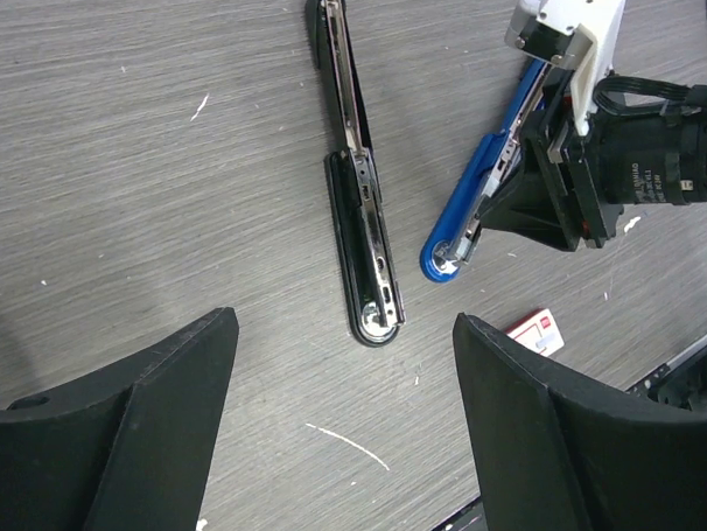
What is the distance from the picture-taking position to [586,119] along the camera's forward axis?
0.245 m

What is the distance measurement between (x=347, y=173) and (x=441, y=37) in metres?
0.183

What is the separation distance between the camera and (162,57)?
0.329 meters

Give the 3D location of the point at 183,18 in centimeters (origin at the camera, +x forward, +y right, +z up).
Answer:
(33.8, -12.7, 18.4)

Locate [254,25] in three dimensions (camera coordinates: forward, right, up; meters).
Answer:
(0.359, -0.078, 0.190)

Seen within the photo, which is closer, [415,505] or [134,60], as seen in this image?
[134,60]

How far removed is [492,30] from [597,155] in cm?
26.0

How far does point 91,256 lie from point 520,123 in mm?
372

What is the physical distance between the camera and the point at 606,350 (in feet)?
1.512

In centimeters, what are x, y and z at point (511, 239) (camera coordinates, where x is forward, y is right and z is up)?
(43.1, 14.9, 2.4)

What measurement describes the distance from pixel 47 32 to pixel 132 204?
0.127 meters

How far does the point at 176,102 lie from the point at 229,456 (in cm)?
25.5

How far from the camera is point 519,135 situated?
0.872 ft

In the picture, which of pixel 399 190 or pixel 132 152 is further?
pixel 399 190

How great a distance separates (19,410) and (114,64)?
320 millimetres

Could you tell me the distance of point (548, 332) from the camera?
41.9 cm

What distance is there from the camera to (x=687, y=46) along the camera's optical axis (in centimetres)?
57.1

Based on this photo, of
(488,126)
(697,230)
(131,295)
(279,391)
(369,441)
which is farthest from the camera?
(697,230)

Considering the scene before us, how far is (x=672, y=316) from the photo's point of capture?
1.655ft

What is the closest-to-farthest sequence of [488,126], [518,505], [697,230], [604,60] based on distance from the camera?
[518,505], [604,60], [488,126], [697,230]

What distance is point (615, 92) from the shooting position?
10.14 inches

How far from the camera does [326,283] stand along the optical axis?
35.7 centimetres

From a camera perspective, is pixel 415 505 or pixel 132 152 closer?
pixel 132 152
